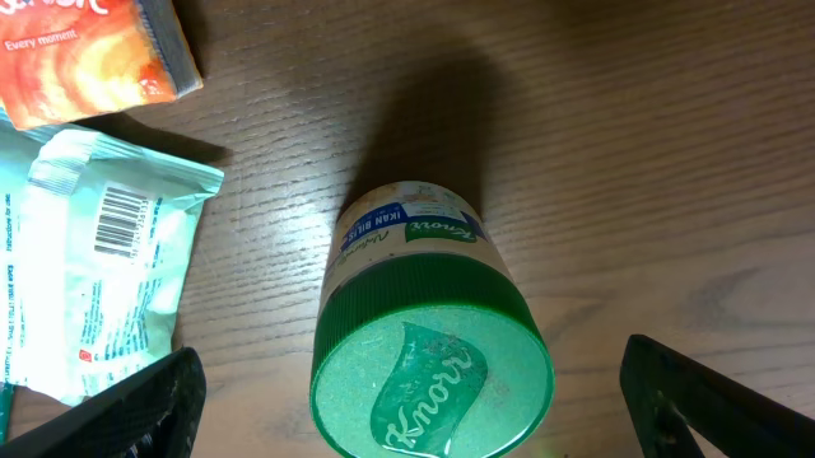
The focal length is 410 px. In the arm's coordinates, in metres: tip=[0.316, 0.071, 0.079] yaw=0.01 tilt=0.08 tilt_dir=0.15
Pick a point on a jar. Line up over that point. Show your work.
Jar: at (431, 317)
Going straight down, the gripper lands at: (401, 358)
Error right in the picture ≈ 0.007 m
Error up in the picture ≈ 0.012 m
Picture right, in the arm's axes = (cos(yaw), sin(yaw)) = (cos(0.01), sin(0.01)) = (1.000, 0.010)
Picture up, in the arm's axes = (-sin(yaw), cos(yaw)) = (-0.010, 1.000)
Move = error right · picture right + error up · picture up = 0.007 · (1.000, 0.010) + 0.012 · (-0.010, 1.000) = (0.007, 0.012) m
Goal = tip + move = (0.316, 0.071) + (0.007, 0.012) = (0.323, 0.083) m
Length of the move = √(0.007² + 0.012²) = 0.014 m
Lined up to begin with (within 0.02 m)? 0.014 < 0.02, so yes
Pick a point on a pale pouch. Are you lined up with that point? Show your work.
Pale pouch: at (88, 299)
Going straight down, the gripper lands at: (401, 358)
Error right in the picture ≈ -0.111 m
Error up in the picture ≈ -0.014 m (as if seen from straight overhead; perspective puts the point's pixel above the landing spot)
Picture right, in the arm's axes = (cos(yaw), sin(yaw)) = (cos(0.01), sin(0.01)) = (1.000, 0.010)
Picture up, in the arm's axes = (-sin(yaw), cos(yaw)) = (-0.010, 1.000)
Move = error right · picture right + error up · picture up = -0.111 · (1.000, 0.010) + (-0.014) · (-0.010, 1.000) = (-0.111, -0.015) m
Goal = tip + move = (0.316, 0.071) + (-0.111, -0.015) = (0.205, 0.056) m
Length of the move = √((-0.111)² + (-0.015)²) = 0.112 m
Lined up (within 0.02 m)? 0.112 ≥ 0.02, so no
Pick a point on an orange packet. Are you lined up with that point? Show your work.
Orange packet: at (88, 51)
Going straight down, the gripper lands at: (401, 358)
Error right in the picture ≈ -0.083 m
Error up in the picture ≈ 0.069 m
Picture right, in the arm's axes = (cos(yaw), sin(yaw)) = (cos(0.01), sin(0.01)) = (1.000, 0.010)
Picture up, in the arm's axes = (-sin(yaw), cos(yaw)) = (-0.010, 1.000)
Move = error right · picture right + error up · picture up = -0.083 · (1.000, 0.010) + 0.069 · (-0.010, 1.000) = (-0.084, 0.068) m
Goal = tip + move = (0.316, 0.071) + (-0.084, 0.068) = (0.232, 0.139) m
Length of the move = √((-0.084)² + 0.068²) = 0.108 m
Lined up (within 0.02 m)? 0.108 ≥ 0.02, so no
